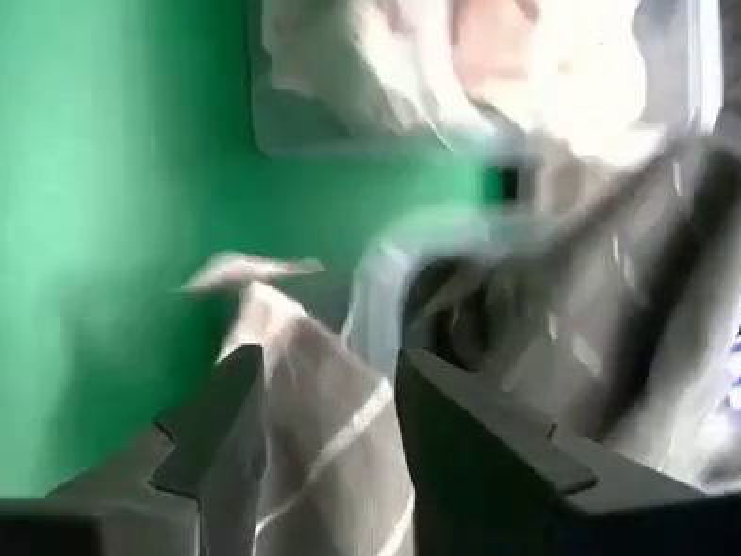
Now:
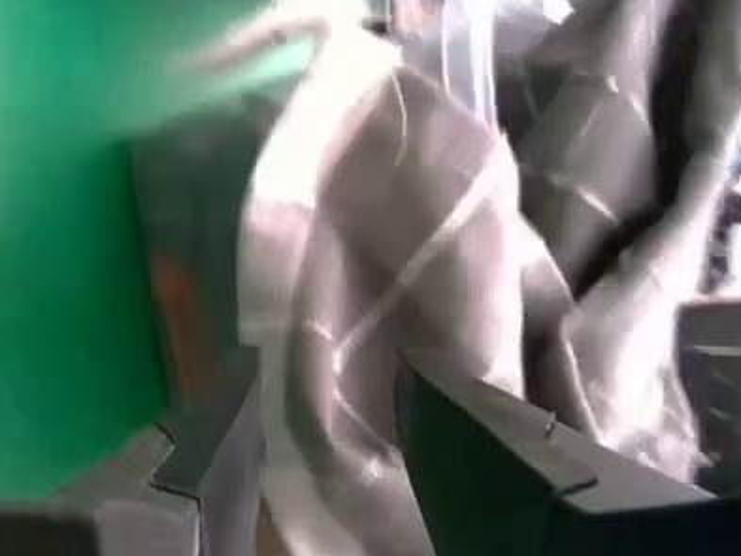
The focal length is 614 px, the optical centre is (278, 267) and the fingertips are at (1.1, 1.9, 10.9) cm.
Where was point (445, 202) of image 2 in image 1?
[333, 427]
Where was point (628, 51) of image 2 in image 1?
[577, 298]
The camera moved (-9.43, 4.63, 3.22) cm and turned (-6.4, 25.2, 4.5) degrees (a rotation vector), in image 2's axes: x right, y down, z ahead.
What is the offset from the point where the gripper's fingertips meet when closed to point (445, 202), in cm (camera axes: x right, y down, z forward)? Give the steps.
Match in image 1: (333, 427)
Lens distortion: small
With the camera's turn undone = (333, 427) rotated by (6.4, -25.2, -4.5) degrees = (66, 367)
Shift in x = 66 - 445 = -379 px
Pixels from centre = 66 - 278 = -212 px
Depth = (focal length * move right - pixels from centre * move ahead) / shift = (614 * (-9.43) - (-212) * 3.22) / (-379) = (-5790.02 - (-682.64)) / (-379) = -5107.38 / (-379) = 13.5 cm
Right of the camera = (x - centre x) * depth / focal length = (445 - 278) * 13.5 / 614 = 3.7 cm
Down from the camera = (y - centre y) * depth / focal length = (202 - 267) * 13.5 / 614 = -1.4 cm
Offset = (right, down, depth) - fingertips = (3.7, -1.4, 13.5) - (1.1, 1.9, 10.9) = (2.6, -3.3, 2.6) cm
Between the fingers? no
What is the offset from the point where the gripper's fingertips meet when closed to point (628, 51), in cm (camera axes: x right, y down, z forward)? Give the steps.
Match in image 1: (577, 298)
Lens distortion: small
With the camera's turn undone = (577, 298) rotated by (6.4, -25.2, -4.5) degrees = (285, 218)
Shift in x = 285 - 628 = -343 px
Pixels from centre = 285 - 278 = 7 px
Depth = (focal length * move right - pixels from centre * move ahead) / shift = (614 * (-9.43) - 7 * 3.22) / (-343) = (-5790.02 - 22.54) / (-343) = -5812.56 / (-343) = 16.9 cm
Right of the camera = (x - centre x) * depth / focal length = (628 - 278) * 16.9 / 614 = 9.6 cm
Down from the camera = (y - centre y) * depth / focal length = (51 - 267) * 16.9 / 614 = -5.9 cm
Offset = (right, down, depth) - fingertips = (9.6, -5.9, 16.9) - (1.1, 1.9, 10.9) = (8.5, -7.8, 6.0) cm
Between the fingers? no
